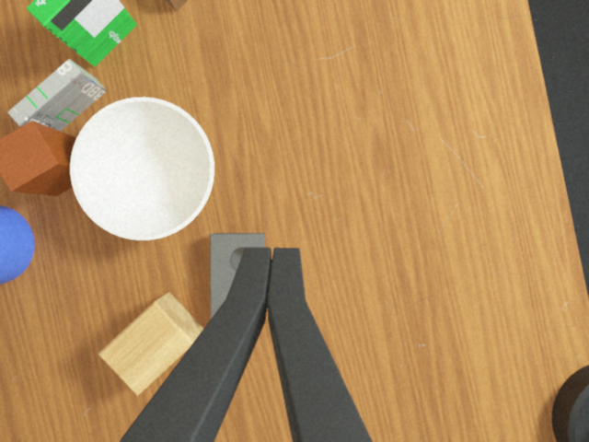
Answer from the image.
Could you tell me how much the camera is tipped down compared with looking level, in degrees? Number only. 89
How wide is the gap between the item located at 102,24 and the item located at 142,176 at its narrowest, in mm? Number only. 50
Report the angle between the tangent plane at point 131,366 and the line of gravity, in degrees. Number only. 90
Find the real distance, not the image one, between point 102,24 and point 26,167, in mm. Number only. 111
